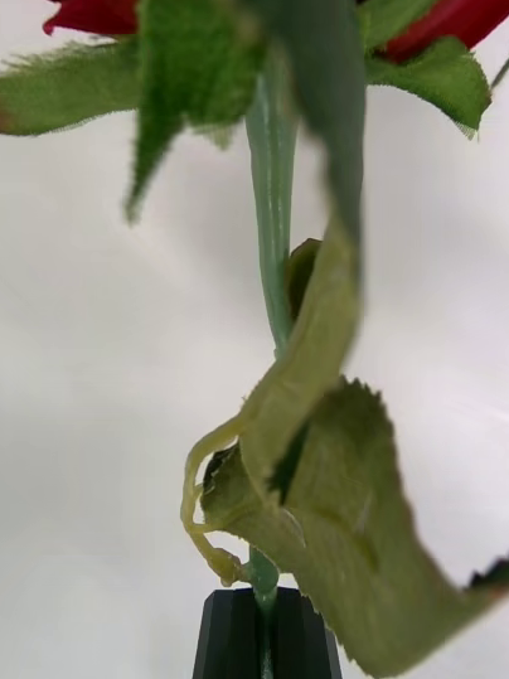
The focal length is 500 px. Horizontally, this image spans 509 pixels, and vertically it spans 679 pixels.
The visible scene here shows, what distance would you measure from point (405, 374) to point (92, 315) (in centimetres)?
9.5

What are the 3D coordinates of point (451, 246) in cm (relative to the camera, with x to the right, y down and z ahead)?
(5.3, -2.5, 13.5)

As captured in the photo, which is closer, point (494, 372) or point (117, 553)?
point (494, 372)

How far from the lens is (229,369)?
0.491 feet

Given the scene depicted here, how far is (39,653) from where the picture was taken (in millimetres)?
182

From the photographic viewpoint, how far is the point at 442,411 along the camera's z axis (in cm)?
14.4

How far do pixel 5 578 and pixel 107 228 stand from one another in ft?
0.436

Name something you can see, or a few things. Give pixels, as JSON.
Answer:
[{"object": "stem", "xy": [271, 204]}]

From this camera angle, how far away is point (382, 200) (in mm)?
135

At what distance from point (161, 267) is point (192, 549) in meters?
0.094

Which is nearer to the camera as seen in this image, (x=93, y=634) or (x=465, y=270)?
(x=465, y=270)

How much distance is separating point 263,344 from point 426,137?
2.77 inches

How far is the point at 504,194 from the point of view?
0.427 ft

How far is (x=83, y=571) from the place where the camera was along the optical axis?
17.1 cm

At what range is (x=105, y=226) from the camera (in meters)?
0.146

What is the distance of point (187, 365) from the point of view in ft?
0.497

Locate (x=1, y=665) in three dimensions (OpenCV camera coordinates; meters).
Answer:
(-0.098, 0.126, 0.185)

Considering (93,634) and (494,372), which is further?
(93,634)
